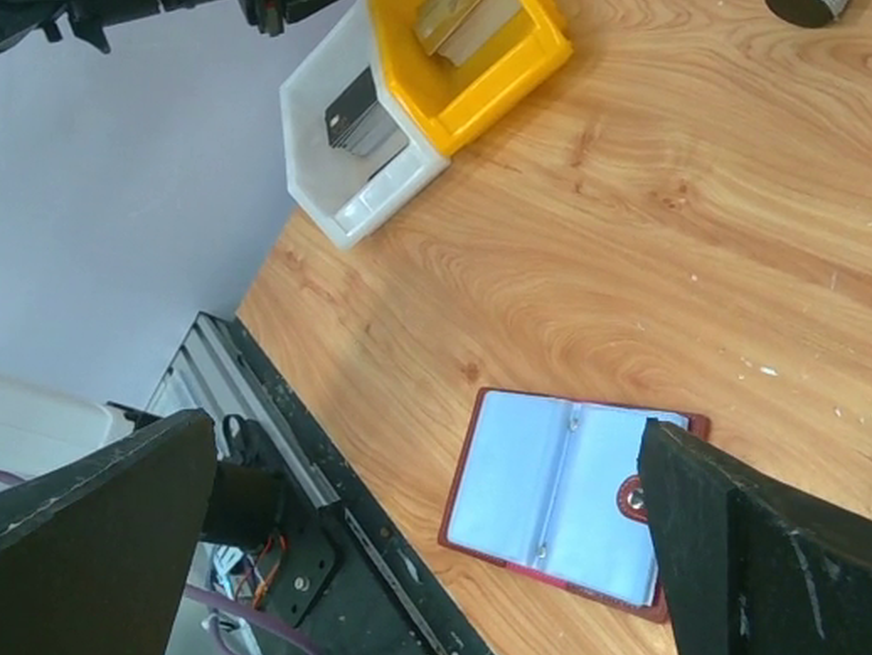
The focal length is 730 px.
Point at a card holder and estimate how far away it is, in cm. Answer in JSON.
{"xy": [536, 516], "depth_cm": 40.6}
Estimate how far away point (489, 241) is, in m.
0.519
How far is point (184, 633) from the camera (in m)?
0.623
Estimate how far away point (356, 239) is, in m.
0.595
